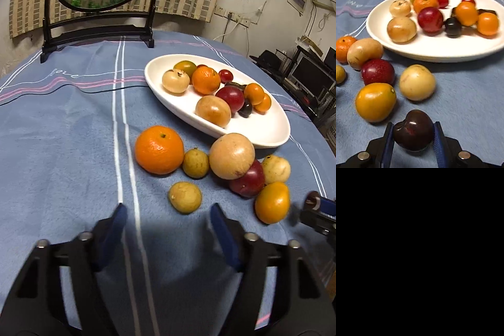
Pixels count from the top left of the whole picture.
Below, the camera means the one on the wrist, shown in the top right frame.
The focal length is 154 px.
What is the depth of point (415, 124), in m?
0.105
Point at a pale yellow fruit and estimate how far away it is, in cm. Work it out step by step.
Pixel: (418, 82)
Edge pixels: (402, 71), (431, 95)
Span in the image = √((431 - 402)² + (95 - 71)²) = 38 px
Actual span ≈ 3.7 cm
Depth = focal length · actual span / span in the image = 154 · 3.7 / 38 = 15.0 cm
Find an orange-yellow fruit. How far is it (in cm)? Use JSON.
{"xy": [375, 101], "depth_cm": 13.2}
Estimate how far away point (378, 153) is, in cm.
8.0
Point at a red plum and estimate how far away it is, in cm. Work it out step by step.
Pixel: (378, 72)
Edge pixels: (360, 72), (394, 71)
Span in the image = √((394 - 360)² + (72 - 71)²) = 34 px
Actual span ≈ 3.8 cm
Depth = focal length · actual span / span in the image = 154 · 3.8 / 34 = 17.2 cm
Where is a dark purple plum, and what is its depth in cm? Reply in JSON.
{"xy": [414, 134], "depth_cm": 10.3}
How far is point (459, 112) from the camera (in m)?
0.150
